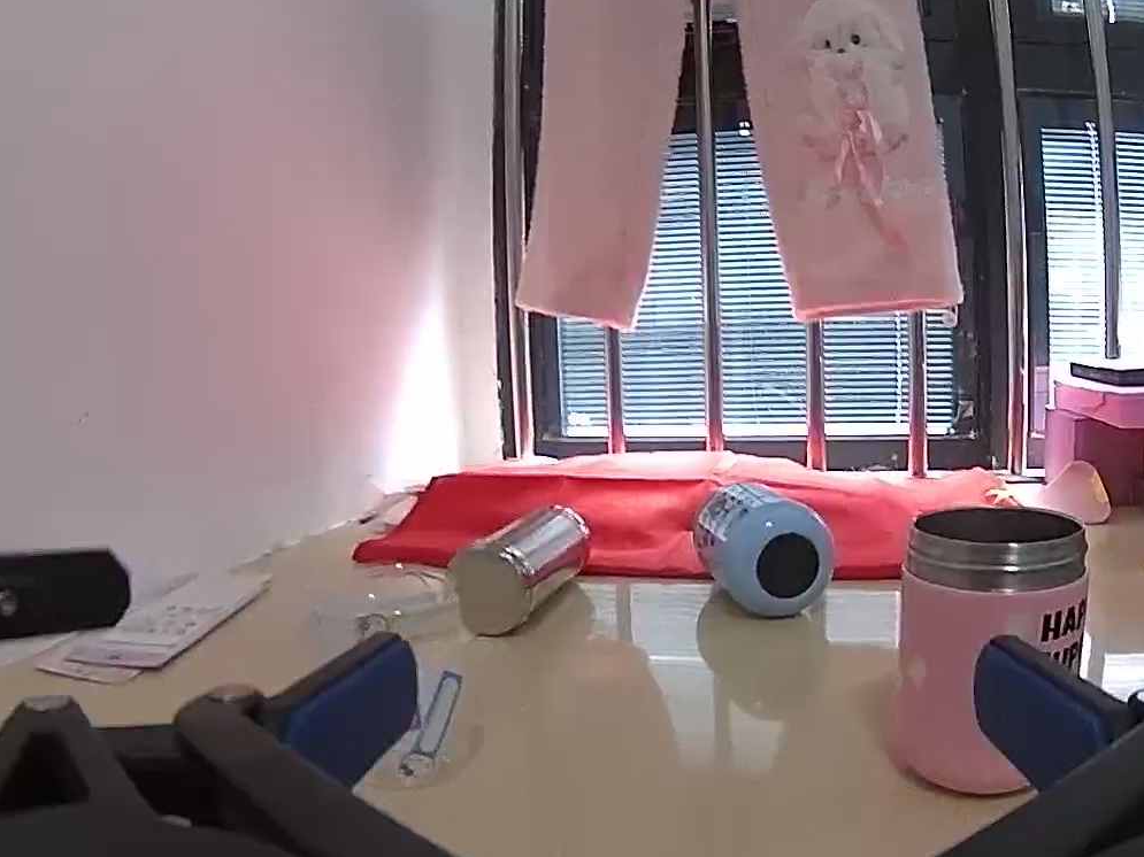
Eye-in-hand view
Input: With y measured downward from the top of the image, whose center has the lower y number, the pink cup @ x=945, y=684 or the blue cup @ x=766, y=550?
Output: The blue cup
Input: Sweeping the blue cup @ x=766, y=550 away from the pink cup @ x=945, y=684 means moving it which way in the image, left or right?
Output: Left
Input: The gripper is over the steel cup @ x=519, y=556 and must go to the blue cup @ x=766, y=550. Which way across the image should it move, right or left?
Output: Right
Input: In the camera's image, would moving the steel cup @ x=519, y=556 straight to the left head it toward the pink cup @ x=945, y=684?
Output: No
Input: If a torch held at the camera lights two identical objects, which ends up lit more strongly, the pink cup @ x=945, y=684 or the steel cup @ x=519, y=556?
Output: The pink cup
